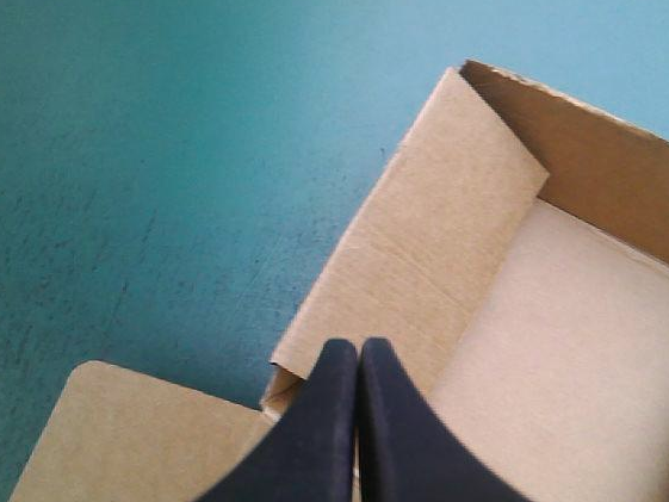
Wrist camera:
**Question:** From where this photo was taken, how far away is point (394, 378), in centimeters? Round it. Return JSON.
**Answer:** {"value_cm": 10}

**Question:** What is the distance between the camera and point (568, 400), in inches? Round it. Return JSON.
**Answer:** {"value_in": 14}

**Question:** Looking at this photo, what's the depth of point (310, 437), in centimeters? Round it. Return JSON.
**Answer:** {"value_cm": 8}

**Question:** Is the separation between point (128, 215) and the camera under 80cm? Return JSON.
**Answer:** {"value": true}

